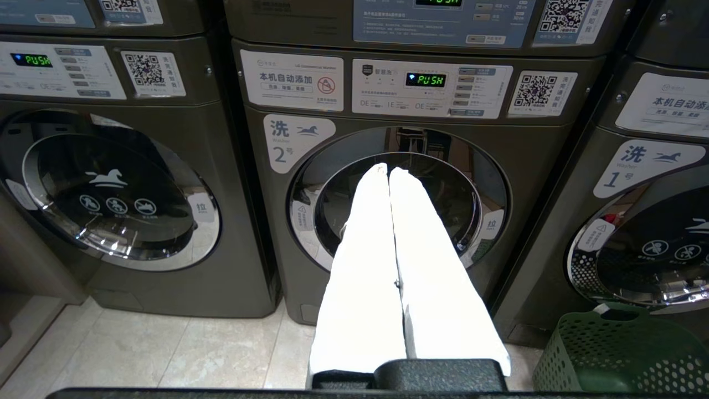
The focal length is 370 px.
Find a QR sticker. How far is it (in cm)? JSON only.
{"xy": [557, 22], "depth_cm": 58.0}
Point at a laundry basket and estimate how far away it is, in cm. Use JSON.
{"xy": [638, 355], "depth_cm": 111.4}
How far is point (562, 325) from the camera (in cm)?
104.1
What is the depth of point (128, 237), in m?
1.046
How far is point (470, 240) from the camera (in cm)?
94.4
